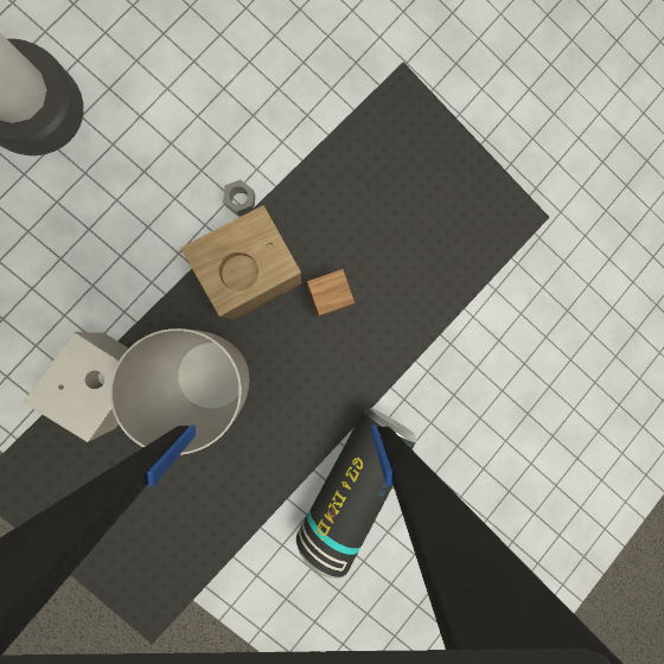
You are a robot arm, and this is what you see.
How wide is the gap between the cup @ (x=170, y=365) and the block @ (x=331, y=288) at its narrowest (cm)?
7.3
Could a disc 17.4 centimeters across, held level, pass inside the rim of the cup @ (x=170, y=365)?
No
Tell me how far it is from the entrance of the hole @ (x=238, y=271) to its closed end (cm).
1.1
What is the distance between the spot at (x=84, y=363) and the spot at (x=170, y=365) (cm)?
6.1
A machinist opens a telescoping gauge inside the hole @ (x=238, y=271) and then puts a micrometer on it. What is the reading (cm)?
3.0
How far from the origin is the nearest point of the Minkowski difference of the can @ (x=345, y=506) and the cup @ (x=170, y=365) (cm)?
9.7
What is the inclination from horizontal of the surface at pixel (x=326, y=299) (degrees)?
0
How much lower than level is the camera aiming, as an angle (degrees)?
85
